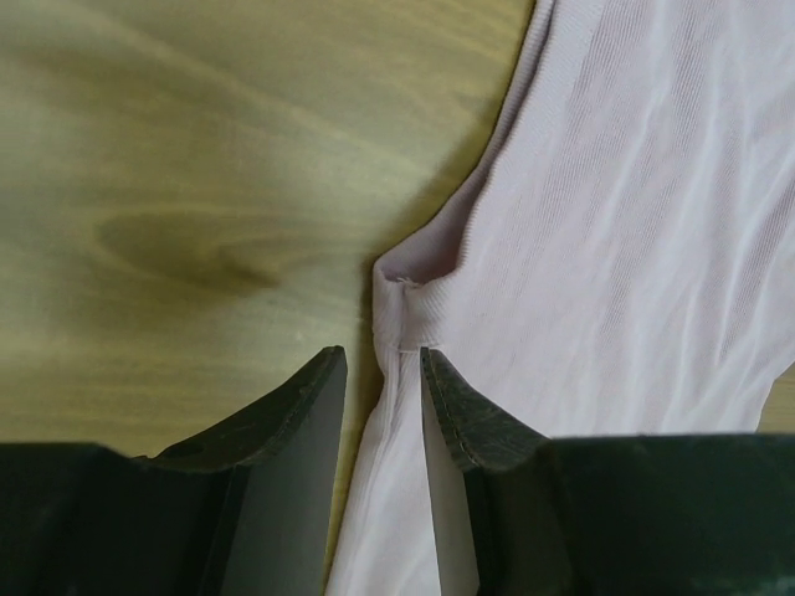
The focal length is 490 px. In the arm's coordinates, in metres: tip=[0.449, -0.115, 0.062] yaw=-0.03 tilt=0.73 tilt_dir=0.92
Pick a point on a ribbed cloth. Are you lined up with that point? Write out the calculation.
Ribbed cloth: at (603, 278)
Where the gripper would land if it went straight down: (333, 316)
Error right in the picture ≈ 0.144 m
Error up in the picture ≈ -0.004 m
Picture right, in the arm's axes = (cos(yaw), sin(yaw)) = (cos(-0.03), sin(-0.03)) = (1.000, -0.030)
Picture up, in the arm's axes = (-sin(yaw), cos(yaw)) = (0.030, 1.000)
Move = error right * picture right + error up * picture up = 0.144 * (1.000, -0.030) + (-0.004) * (0.030, 1.000) = (0.144, -0.008) m
Goal = tip + move = (0.449, -0.115) + (0.144, -0.008) = (0.593, -0.123) m
Length of the move = sqrt(0.144^2 + (-0.008)^2) = 0.144 m
Lined up (within 0.02 m)? 0.144 >= 0.02, so no
